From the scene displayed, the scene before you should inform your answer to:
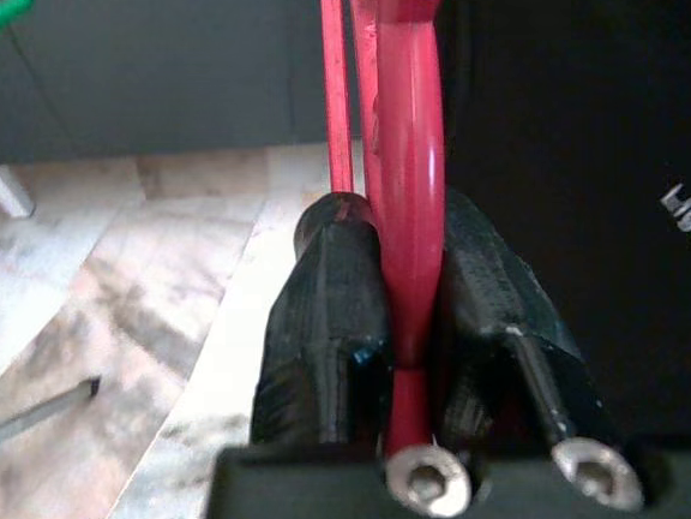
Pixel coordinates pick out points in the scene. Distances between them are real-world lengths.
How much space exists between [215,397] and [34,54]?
579 mm

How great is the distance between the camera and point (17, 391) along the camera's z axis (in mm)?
814

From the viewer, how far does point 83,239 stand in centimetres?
101.9

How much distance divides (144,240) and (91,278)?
0.12m

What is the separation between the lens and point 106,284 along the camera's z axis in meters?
0.95

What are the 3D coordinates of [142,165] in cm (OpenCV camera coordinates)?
(-49.4, -22.9, 116.3)

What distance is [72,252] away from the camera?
1.00 metres

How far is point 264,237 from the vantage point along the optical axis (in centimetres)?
101.5

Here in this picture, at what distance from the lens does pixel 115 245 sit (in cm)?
100.7

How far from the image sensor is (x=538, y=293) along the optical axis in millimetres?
63

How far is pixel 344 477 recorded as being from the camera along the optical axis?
0.05m

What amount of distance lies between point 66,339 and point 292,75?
0.62 m

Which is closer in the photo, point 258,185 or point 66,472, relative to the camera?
point 66,472

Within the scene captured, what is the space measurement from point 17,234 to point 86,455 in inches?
21.57

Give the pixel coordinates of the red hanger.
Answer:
(412, 191)

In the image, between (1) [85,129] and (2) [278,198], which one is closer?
(1) [85,129]

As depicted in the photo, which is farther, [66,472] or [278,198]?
[278,198]

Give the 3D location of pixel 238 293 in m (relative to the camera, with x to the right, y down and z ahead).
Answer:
(-0.206, 0.064, 0.928)
